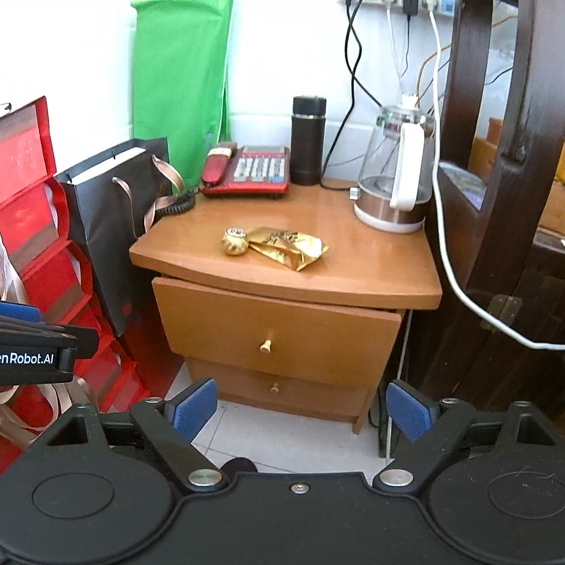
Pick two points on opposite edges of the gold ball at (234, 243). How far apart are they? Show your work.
Real size ≈ 3.9 cm
Opposite edges: (232, 227), (237, 256)
Size in the image = √((237 - 232)² + (256 - 227)²) = 29 px
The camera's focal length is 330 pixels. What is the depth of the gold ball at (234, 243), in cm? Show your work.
Distance = focal length · real size / size in the image = 330 · 3.9 / 29 = 44.4 cm
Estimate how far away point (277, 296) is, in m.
0.422
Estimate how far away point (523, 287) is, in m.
0.345
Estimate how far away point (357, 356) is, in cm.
46.7
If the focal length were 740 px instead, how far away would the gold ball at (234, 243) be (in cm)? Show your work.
Distance = focal length · real size / size in the image = 740 · 3.9 / 29 = 99.5 cm
